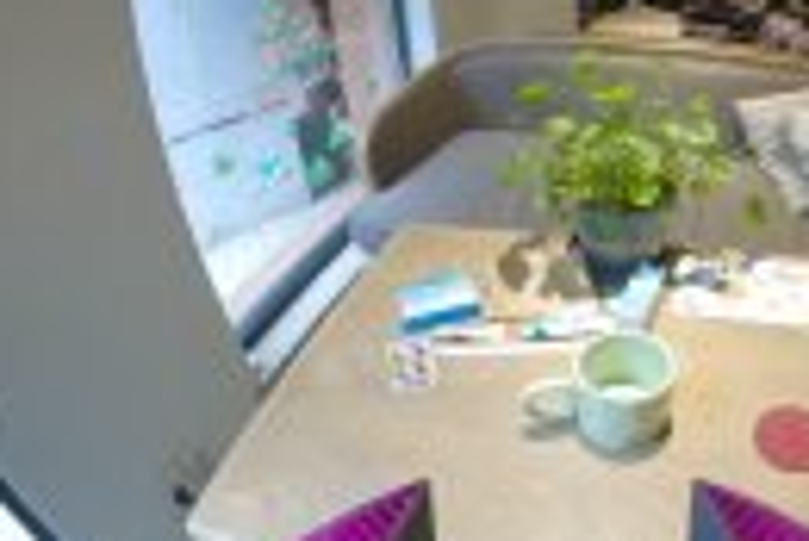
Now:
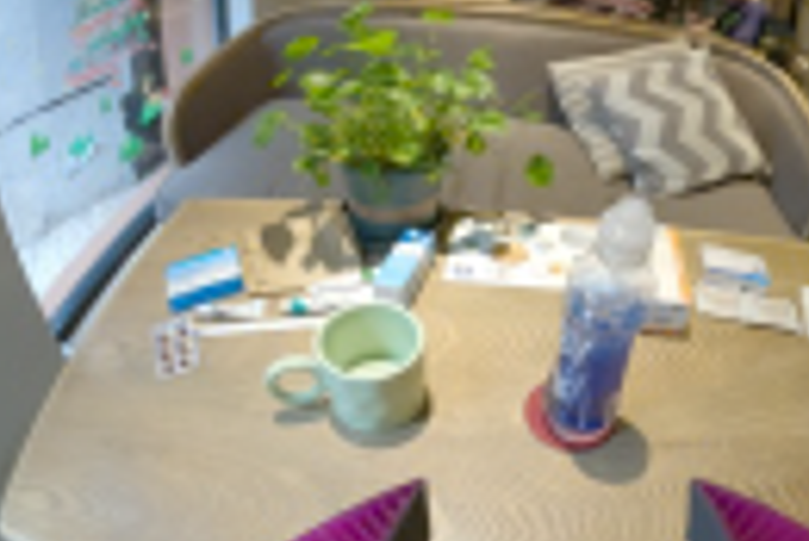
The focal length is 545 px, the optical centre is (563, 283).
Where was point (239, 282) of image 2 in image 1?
[476, 308]
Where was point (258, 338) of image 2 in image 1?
[501, 360]
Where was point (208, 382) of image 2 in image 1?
[449, 399]
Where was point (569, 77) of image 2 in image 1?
[756, 115]
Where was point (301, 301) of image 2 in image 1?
[543, 327]
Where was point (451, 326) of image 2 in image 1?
[685, 355]
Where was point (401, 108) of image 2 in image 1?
[638, 153]
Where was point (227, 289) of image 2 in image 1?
[463, 313]
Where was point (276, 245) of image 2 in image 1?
[513, 275]
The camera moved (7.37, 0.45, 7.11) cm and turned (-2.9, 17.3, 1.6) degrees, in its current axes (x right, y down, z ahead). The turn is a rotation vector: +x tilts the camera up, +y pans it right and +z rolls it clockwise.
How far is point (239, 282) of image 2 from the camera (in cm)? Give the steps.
Same point in image 1: (476, 308)
Lens distortion: too large to triangulate
Depth ≈ 58.2 cm
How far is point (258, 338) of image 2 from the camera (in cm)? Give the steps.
Same point in image 1: (501, 360)
Lens distortion: too large to triangulate
Depth ≈ 53.9 cm
